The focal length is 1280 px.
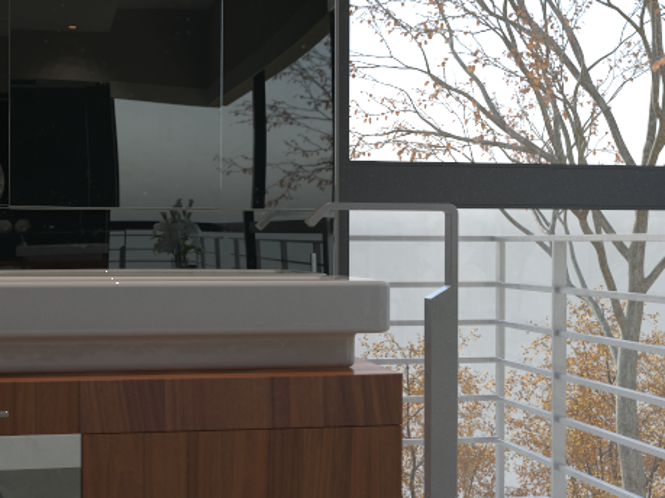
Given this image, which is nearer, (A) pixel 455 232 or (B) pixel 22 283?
(B) pixel 22 283

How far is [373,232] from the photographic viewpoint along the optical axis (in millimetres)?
5020

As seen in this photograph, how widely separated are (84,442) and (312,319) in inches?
16.3

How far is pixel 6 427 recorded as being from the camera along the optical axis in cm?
193

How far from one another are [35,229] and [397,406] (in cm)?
79

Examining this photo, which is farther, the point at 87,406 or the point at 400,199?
the point at 400,199

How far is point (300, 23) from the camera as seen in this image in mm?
2506

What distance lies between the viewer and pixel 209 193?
2449 mm

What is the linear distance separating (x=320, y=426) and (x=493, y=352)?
3146mm

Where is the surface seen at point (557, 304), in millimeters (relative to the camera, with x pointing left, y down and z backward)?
(-1443, 359, -8265)

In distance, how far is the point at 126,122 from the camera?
2.41 metres

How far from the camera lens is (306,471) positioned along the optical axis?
204 cm

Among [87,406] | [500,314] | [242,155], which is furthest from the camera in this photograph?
[500,314]

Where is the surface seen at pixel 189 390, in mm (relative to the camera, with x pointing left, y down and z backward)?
(223, 220, -1996)

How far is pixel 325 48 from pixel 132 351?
0.77 m

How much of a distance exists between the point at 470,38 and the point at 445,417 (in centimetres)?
312

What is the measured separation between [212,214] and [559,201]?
0.72 metres

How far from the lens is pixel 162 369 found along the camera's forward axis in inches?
82.7

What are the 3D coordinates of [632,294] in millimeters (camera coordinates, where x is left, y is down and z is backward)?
(-1834, 279, -7870)

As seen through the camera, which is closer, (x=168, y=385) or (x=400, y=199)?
(x=168, y=385)

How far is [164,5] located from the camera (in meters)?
2.43

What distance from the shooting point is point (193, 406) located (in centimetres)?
200

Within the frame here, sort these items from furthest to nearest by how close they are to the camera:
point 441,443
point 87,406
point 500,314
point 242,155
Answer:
1. point 500,314
2. point 242,155
3. point 441,443
4. point 87,406
